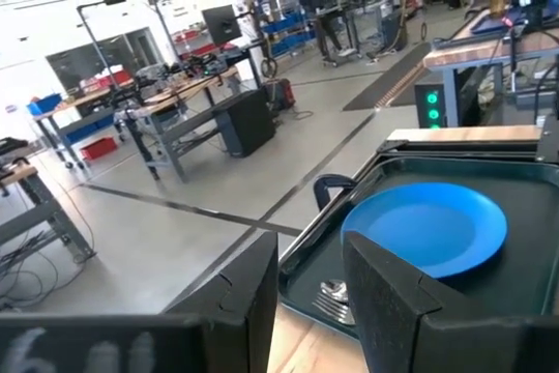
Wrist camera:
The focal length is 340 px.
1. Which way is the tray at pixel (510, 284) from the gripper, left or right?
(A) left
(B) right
B
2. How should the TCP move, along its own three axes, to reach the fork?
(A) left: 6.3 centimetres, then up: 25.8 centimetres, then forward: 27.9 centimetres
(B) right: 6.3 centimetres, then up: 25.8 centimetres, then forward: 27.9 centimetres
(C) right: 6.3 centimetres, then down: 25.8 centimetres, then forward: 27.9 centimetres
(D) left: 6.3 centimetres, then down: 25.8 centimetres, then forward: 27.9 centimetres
C
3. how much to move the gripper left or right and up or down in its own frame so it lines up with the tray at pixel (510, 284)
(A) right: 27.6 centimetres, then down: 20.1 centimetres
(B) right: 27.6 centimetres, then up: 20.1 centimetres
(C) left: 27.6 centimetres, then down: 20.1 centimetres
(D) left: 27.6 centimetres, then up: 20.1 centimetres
A
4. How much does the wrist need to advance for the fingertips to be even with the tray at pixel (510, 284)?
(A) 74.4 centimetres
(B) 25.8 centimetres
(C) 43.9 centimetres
B
